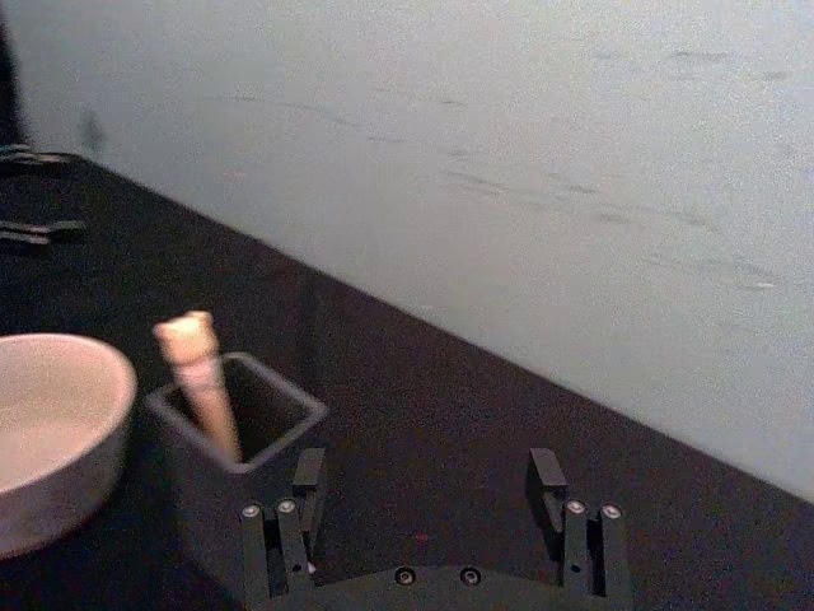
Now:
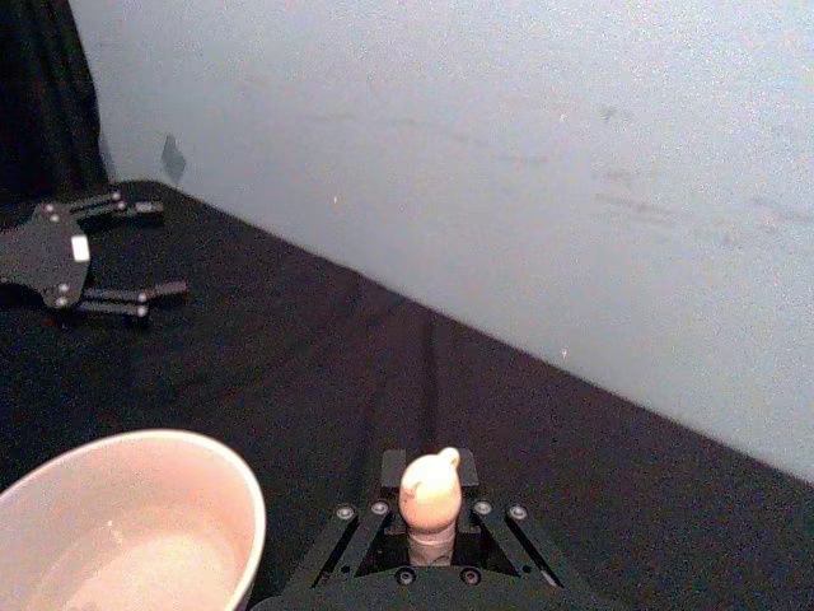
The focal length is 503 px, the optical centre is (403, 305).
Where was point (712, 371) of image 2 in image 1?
[529, 321]
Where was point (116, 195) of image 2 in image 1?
[25, 146]
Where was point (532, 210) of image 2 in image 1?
[396, 187]
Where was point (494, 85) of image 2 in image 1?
[365, 81]
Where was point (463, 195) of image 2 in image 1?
[344, 173]
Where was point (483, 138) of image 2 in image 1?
[358, 124]
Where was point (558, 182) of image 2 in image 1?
[415, 164]
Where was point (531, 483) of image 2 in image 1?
[372, 401]
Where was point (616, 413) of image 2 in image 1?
[457, 356]
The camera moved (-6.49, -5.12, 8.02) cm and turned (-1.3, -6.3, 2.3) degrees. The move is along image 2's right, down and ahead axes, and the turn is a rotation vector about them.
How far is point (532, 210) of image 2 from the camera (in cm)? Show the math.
Match in image 1: (396, 187)
Lens distortion: small
Corrected for the turn = (396, 187) rotated by (1.3, 6.3, -2.3) degrees = (447, 174)
Shift in x = 447 - 532 = -85 px
Pixels from centre = 447 - 403 = 44 px
Depth = (focal length * move right - pixels from centre * move ahead) / shift = (503 * (-6.49) - 44 * 8.02) / (-85) = (-3264.47 - 352.88) / (-85) = -3617.35 / (-85) = 42.6 cm
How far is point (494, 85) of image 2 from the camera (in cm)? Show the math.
Match in image 1: (365, 81)
Lens distortion: small
Corrected for the turn = (365, 81) rotated by (1.3, 6.3, -2.3) degrees = (411, 69)
Shift in x = 411 - 494 = -83 px
Pixels from centre = 411 - 403 = 8 px
Depth = (focal length * move right - pixels from centre * move ahead) / shift = (503 * (-6.49) - 8 * 8.02) / (-83) = (-3264.47 - 64.16) / (-83) = -3328.63 / (-83) = 40.1 cm
